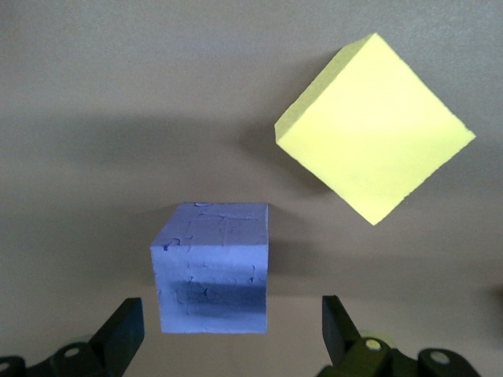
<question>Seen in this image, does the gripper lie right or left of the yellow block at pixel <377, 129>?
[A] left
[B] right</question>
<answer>A</answer>
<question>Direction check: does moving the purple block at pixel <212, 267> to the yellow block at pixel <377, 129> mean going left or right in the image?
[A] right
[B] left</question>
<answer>A</answer>
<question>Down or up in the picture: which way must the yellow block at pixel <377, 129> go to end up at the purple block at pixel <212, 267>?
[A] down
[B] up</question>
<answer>A</answer>
